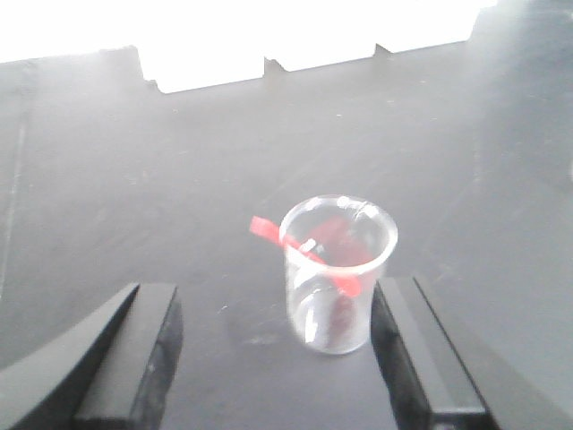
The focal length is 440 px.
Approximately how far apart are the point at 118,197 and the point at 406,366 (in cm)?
33.1

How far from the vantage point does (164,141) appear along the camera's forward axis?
0.45 metres

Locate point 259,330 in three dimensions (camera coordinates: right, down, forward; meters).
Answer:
(-0.010, 0.080, 0.262)

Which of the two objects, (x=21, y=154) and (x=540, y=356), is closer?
(x=540, y=356)

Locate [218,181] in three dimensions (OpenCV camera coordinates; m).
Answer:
(-0.051, -0.012, 0.388)

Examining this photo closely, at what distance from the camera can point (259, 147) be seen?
1.413ft

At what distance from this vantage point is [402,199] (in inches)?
14.09

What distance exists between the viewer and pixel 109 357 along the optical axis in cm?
8.6

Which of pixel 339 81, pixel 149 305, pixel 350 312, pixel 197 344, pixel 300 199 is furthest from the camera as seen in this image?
pixel 339 81

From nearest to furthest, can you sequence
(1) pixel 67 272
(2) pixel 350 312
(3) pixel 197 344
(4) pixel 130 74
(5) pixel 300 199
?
(2) pixel 350 312 → (3) pixel 197 344 → (1) pixel 67 272 → (5) pixel 300 199 → (4) pixel 130 74

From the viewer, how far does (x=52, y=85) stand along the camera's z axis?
0.57 m

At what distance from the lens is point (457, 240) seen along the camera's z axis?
31.8cm

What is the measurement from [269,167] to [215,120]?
11.2 cm

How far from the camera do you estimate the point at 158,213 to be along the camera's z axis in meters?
0.35

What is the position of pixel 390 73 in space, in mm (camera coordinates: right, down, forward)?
(146, -154, 562)

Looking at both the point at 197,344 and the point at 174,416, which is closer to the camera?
the point at 174,416

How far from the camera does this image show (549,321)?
0.26m

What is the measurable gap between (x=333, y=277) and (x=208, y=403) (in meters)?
0.10

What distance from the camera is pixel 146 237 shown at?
0.33 metres

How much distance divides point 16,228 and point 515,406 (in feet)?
1.19

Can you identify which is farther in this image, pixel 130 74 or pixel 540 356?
pixel 130 74

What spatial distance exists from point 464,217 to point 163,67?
36.2 cm

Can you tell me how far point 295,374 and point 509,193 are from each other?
235 millimetres
